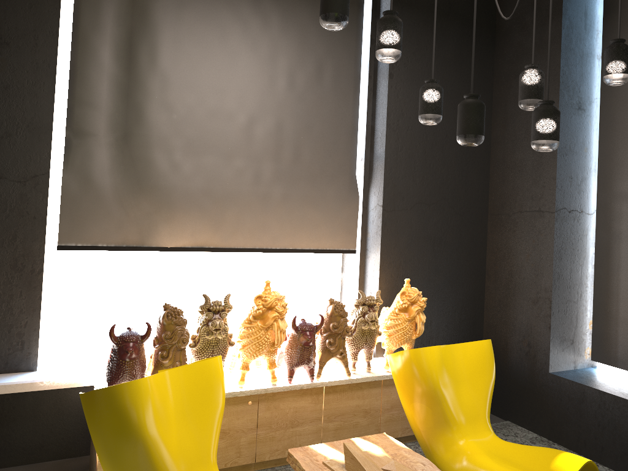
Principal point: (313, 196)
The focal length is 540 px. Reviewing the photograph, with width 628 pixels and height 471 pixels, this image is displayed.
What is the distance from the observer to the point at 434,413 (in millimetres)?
3036

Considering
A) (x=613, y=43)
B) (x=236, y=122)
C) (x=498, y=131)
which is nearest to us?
(x=613, y=43)

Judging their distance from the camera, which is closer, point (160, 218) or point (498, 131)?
point (160, 218)

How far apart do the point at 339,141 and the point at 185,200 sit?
1.31 m

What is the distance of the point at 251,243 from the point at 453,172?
1.81 meters

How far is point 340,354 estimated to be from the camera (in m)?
3.55

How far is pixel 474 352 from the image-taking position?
3263 millimetres

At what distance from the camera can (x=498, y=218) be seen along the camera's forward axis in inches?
181

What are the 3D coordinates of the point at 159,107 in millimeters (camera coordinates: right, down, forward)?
(-1033, -597, 3633)

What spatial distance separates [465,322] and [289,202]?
1.86 meters

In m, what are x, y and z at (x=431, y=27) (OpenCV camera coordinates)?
(0.96, -1.38, 4.44)

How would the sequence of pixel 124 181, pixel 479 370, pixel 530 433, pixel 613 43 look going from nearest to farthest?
1. pixel 613 43
2. pixel 479 370
3. pixel 124 181
4. pixel 530 433

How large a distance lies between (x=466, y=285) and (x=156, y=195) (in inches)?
104

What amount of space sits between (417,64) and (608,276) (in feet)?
7.26

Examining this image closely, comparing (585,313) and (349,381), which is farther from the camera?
(585,313)

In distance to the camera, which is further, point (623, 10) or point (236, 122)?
point (623, 10)

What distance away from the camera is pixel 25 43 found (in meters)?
3.29

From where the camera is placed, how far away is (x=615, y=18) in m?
4.23

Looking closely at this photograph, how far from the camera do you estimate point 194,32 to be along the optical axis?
3757mm

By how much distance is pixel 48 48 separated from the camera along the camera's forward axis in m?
3.35

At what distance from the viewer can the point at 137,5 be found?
3581 millimetres

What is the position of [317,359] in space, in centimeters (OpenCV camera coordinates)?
(2, 120, 398)

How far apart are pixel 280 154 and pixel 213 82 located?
2.33 ft
